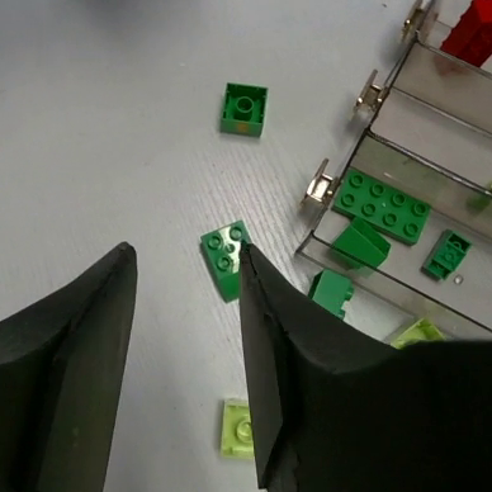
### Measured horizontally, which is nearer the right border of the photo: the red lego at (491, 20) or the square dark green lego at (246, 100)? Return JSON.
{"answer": "the red lego"}

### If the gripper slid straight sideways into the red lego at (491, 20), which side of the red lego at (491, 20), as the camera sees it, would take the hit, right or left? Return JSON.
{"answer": "left"}

